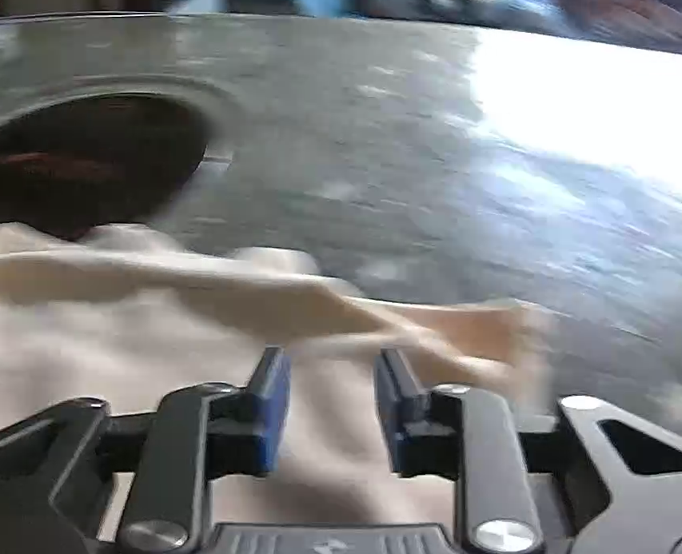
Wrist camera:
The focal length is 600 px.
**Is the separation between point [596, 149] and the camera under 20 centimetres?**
No

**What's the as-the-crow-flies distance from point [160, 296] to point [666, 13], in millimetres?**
1810 millimetres

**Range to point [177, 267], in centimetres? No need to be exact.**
24 centimetres

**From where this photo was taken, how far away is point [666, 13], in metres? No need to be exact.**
1.47 metres

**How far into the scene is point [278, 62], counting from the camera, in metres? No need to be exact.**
0.48 metres

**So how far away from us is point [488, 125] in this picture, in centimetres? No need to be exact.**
38 centimetres

